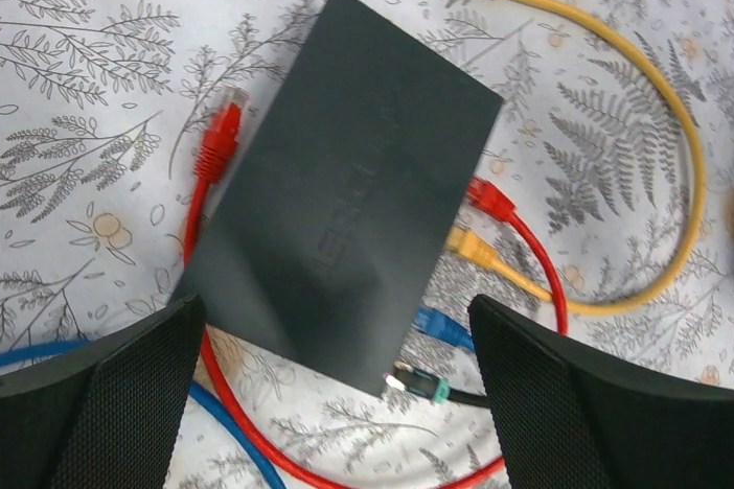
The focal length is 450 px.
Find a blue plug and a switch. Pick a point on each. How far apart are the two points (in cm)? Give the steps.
Blue plug: pixel (442, 326), depth ≈ 21.7 cm
Switch: pixel (348, 176), depth ≈ 20.2 cm
Difference in the image plane ≈ 8.4 cm
Depth difference = 21.7 − 20.2 = 1.5 cm
Straight-line distance = √(difference in the image plane² + depth difference²) = √(8.4² + 1.5²) = 8.5 cm
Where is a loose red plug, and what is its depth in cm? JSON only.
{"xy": [219, 145], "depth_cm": 19.8}
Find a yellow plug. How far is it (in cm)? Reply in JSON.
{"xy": [469, 245], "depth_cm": 22.4}
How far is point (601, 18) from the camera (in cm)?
27.6
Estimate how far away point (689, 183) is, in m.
0.294
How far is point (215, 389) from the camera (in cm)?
20.4
